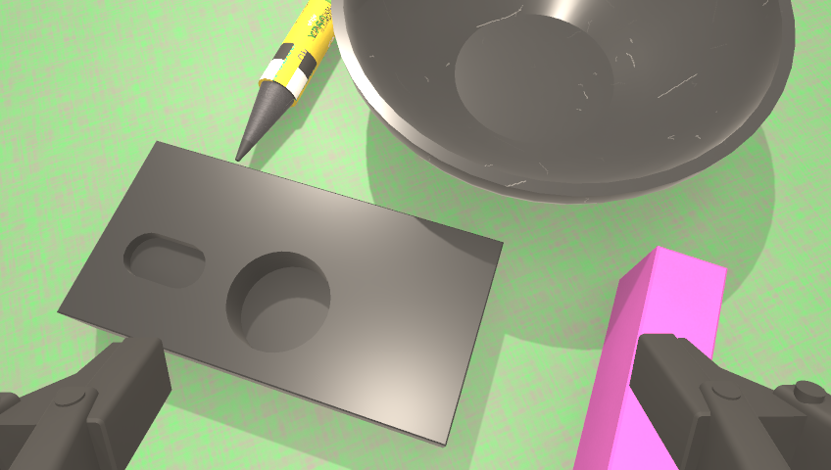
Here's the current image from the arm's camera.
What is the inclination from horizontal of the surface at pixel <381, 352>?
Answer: about 0°
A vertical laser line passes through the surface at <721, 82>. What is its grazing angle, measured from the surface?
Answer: about 42°
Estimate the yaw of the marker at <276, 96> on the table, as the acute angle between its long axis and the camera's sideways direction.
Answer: about 68°
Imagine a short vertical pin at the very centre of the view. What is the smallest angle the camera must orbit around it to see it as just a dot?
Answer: about 22°
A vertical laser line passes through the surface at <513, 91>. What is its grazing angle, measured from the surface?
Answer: about 90°
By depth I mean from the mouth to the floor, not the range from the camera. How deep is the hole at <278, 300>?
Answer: about 0.7 inches
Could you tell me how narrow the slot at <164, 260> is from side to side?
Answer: about 0.7 inches
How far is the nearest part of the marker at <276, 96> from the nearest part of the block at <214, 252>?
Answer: about 0.3 inches
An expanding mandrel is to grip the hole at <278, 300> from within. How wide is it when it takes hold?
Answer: about 1.5 inches
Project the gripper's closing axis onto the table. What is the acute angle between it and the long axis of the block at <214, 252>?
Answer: about 19°
